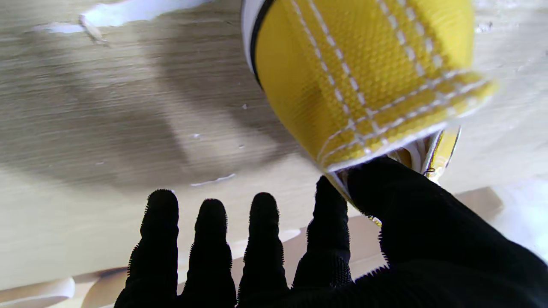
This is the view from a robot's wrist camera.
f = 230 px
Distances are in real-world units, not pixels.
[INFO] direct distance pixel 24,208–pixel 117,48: 16.9 cm.
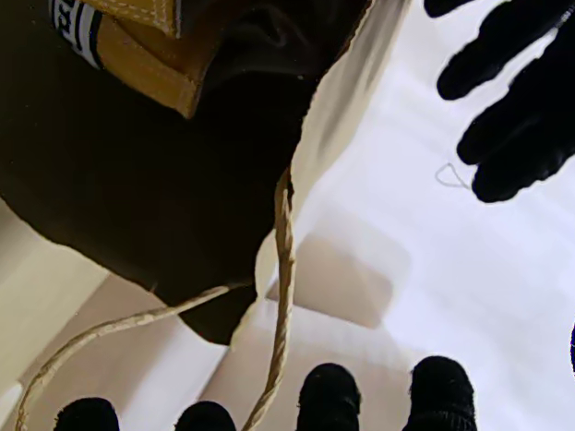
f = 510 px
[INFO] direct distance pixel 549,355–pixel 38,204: 50.1 cm.
